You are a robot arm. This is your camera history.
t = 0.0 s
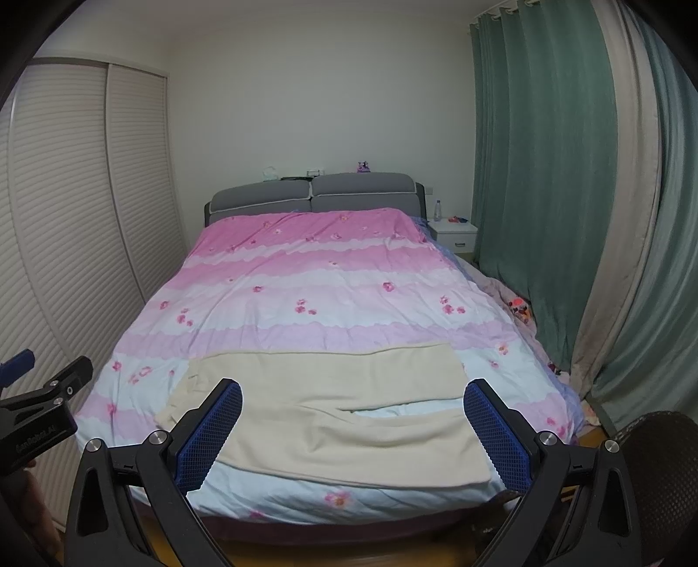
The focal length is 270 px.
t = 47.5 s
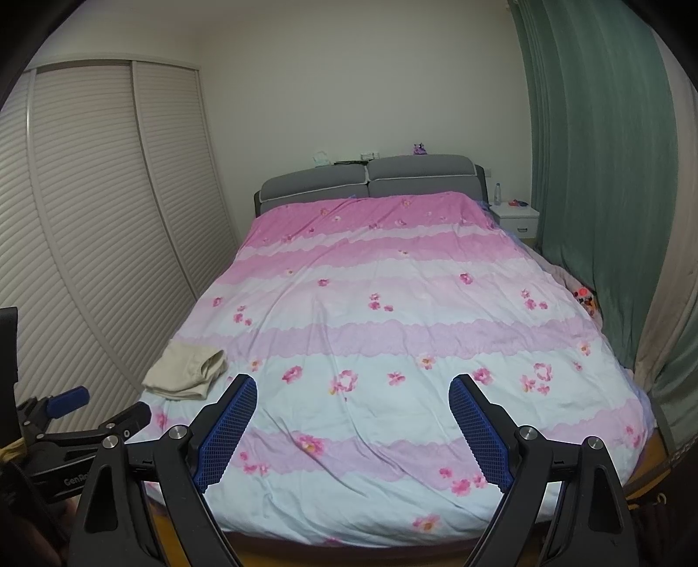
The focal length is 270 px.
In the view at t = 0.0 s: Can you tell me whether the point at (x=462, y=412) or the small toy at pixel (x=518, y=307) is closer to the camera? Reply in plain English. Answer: Between the point at (x=462, y=412) and the small toy at pixel (x=518, y=307), the one closer to the camera is the point at (x=462, y=412).
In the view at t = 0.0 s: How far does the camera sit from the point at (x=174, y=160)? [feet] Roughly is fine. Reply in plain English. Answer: Seen from the camera, the point at (x=174, y=160) lies at a depth of 6 feet.
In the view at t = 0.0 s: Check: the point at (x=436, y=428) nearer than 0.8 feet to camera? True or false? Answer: false
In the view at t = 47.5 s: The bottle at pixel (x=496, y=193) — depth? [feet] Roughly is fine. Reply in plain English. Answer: From where the picture was taken, the bottle at pixel (x=496, y=193) is about 7 feet away.
